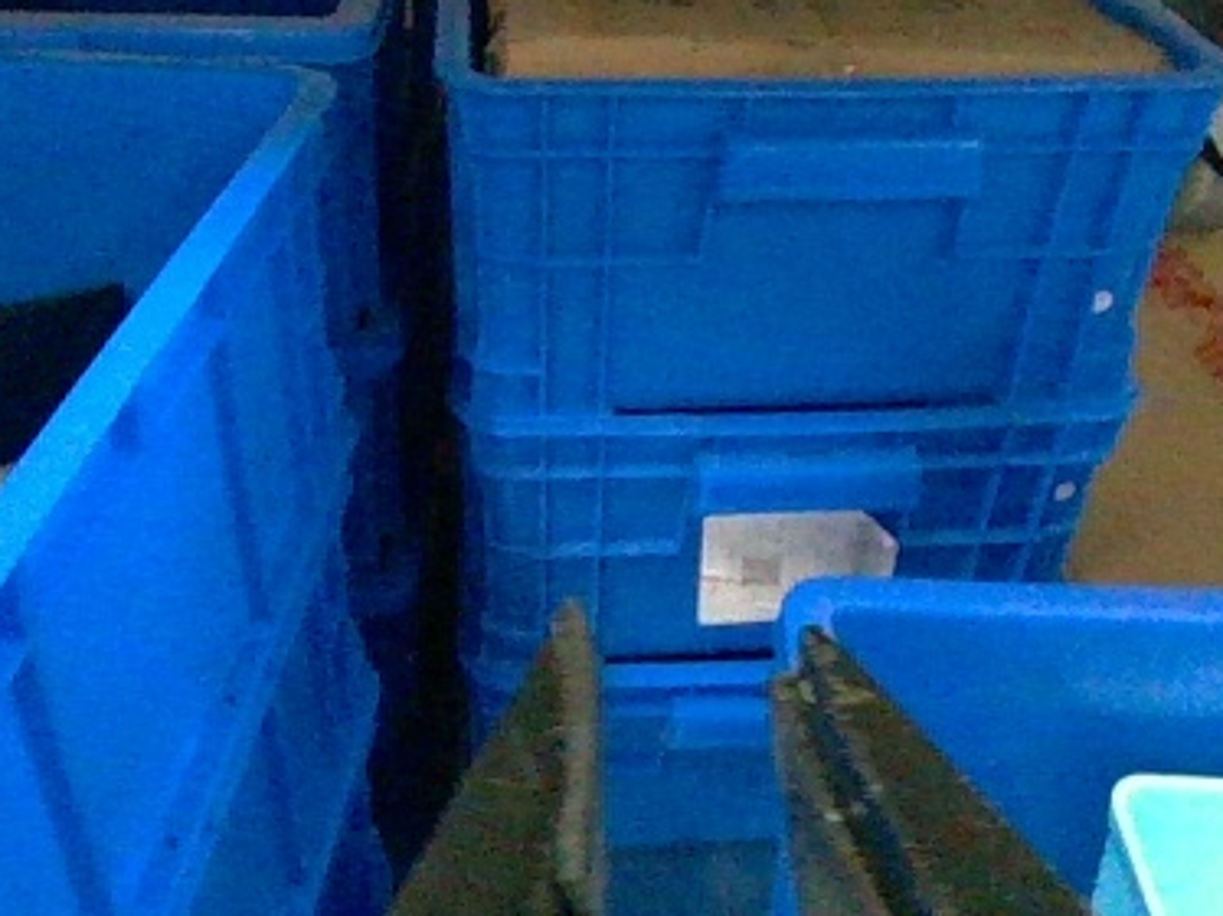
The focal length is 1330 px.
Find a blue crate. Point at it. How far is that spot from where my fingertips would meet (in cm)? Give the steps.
Where the fingertips would meet: at (682, 691), depth ≈ 10.0 cm
Blue crate: at (671, 243), depth ≈ 54.3 cm
Forward = object depth - fingertip depth = 54.3 - 10.0 = 44.3 cm
Right of the fingertips ≈ 3.4 cm
Down from the fingertips ≈ -8.4 cm
Straight-line distance = √(forward² + right² + down²) = √(44.3² + 3.4² + (-8.4)²) = 45.2 cm
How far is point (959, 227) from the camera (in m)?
0.550
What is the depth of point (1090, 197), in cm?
55.1
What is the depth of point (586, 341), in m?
0.565
